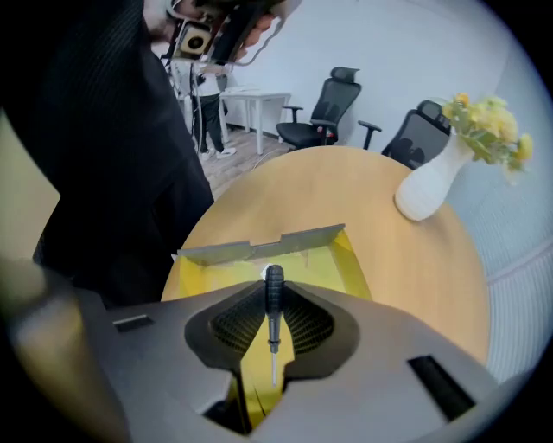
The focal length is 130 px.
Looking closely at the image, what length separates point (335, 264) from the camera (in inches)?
6.68

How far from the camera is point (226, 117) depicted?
216.6 cm

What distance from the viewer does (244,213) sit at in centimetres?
21.6

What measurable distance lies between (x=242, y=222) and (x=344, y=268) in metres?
0.164

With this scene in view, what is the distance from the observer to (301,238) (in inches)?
5.85

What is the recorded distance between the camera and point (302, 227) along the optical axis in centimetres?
20.7

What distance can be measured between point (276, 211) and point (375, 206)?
8.54 inches

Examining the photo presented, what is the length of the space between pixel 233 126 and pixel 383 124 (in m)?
2.524

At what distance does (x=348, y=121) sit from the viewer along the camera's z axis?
46.85 inches

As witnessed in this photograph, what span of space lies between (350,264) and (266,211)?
14.9 centimetres

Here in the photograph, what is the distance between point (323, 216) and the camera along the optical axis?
8.68 inches

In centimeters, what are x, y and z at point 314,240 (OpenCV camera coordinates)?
(4.7, 2.7, 15.9)

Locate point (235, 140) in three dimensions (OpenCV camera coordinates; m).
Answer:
(-0.690, -1.296, 1.923)

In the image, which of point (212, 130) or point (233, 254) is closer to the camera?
point (233, 254)

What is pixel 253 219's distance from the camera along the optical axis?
8.28 inches

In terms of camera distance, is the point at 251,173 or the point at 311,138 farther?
the point at 311,138

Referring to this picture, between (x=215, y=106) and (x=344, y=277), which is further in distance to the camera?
(x=215, y=106)

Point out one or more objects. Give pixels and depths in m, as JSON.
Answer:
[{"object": "open yellow box", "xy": [321, 270], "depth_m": 0.166}, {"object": "screwdriver", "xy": [274, 304], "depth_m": 0.099}]
